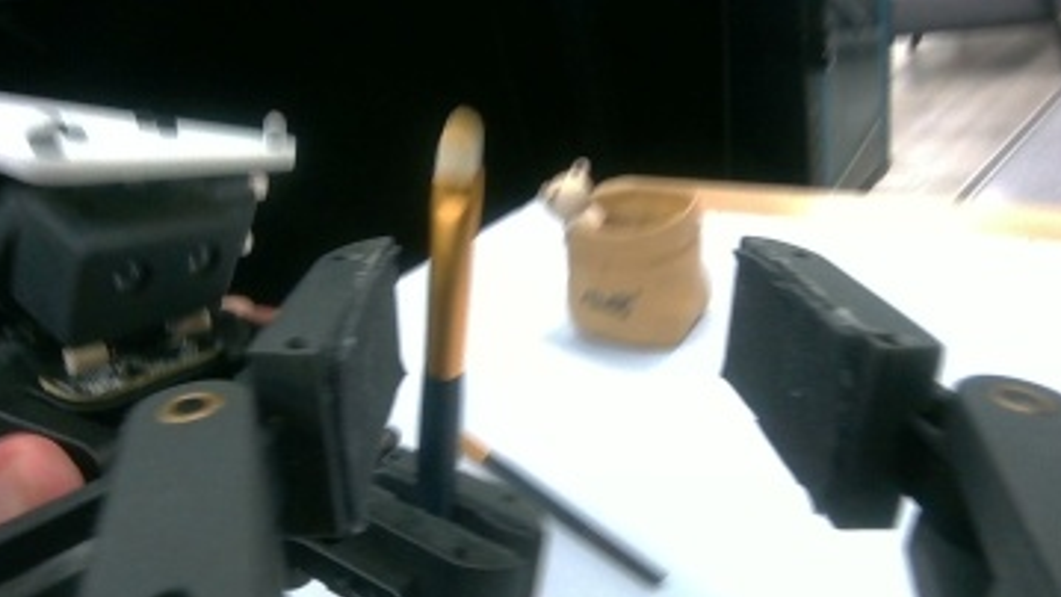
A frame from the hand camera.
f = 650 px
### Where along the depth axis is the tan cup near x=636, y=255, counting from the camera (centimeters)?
34.1 centimeters

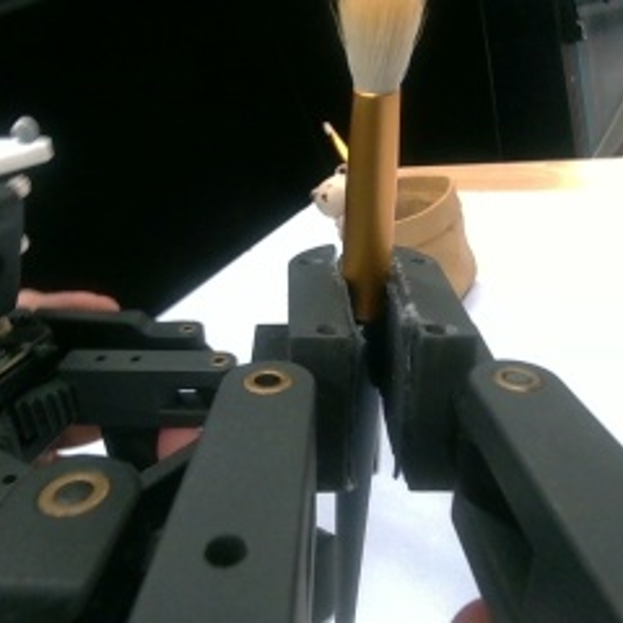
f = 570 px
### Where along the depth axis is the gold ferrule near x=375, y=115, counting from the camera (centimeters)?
9.0 centimeters

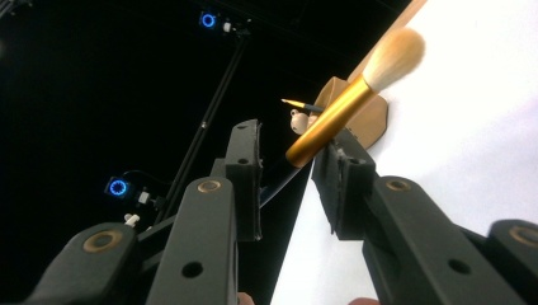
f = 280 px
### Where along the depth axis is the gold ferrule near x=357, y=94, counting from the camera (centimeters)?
8.5 centimeters

